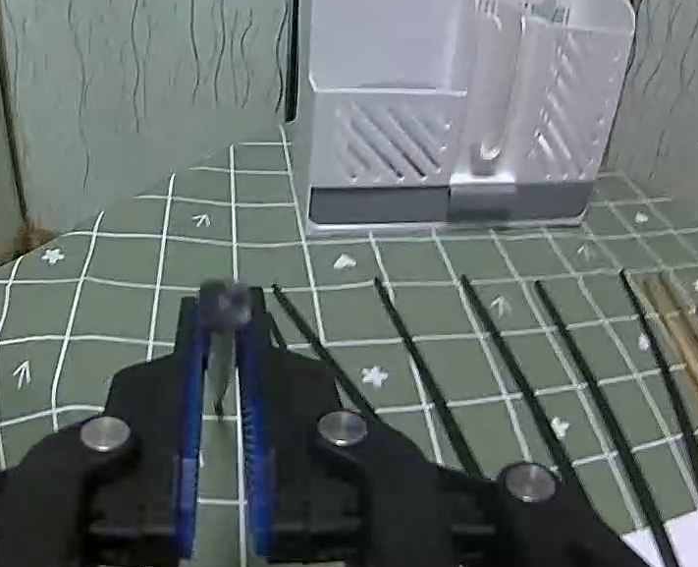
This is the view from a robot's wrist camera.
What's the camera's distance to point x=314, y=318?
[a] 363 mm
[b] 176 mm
a
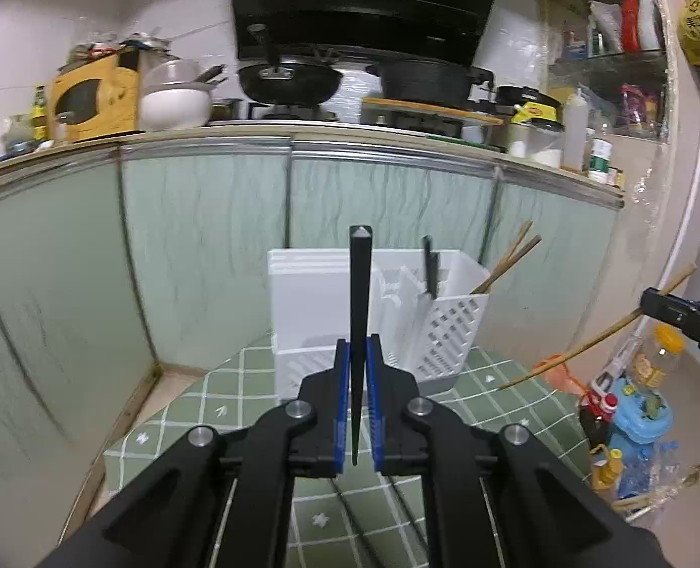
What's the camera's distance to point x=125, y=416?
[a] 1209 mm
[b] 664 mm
b
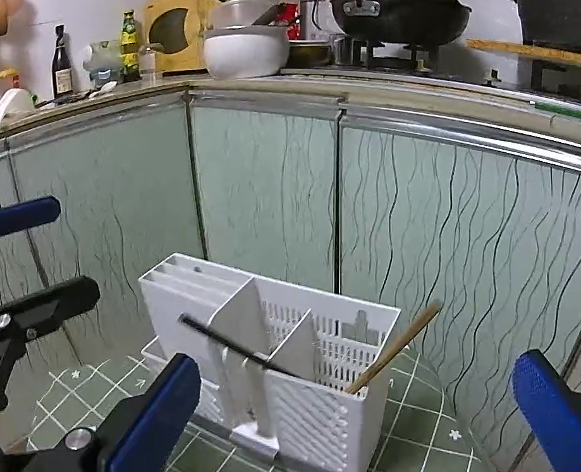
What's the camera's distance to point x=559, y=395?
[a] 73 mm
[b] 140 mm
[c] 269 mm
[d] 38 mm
a
